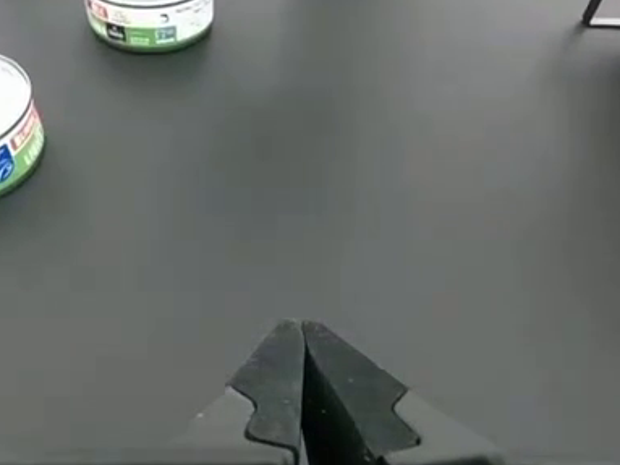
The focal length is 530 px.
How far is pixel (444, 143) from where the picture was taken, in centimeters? about 31.0 cm
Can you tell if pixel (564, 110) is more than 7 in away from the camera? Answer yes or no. yes
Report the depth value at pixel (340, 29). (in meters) about 0.372 m
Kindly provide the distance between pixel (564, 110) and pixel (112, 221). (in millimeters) about 279 mm
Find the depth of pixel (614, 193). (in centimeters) about 30.3 cm
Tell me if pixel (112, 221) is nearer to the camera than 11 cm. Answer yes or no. no
